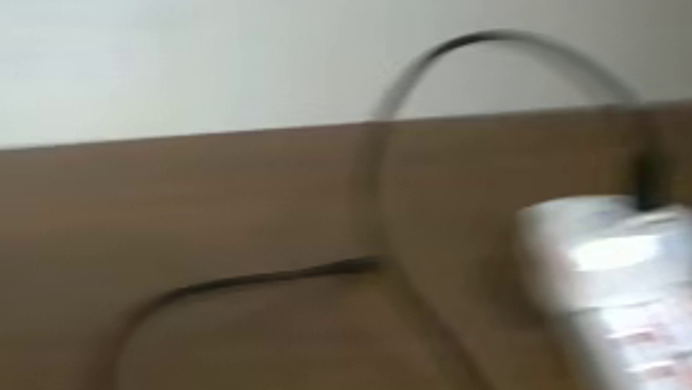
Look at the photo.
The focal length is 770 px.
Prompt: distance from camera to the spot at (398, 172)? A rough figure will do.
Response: 55 cm

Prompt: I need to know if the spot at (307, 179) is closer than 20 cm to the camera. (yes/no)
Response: no

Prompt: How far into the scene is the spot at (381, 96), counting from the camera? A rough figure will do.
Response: 62 cm

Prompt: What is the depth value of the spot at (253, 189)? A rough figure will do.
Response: 54 cm

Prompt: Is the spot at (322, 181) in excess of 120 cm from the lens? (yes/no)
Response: no

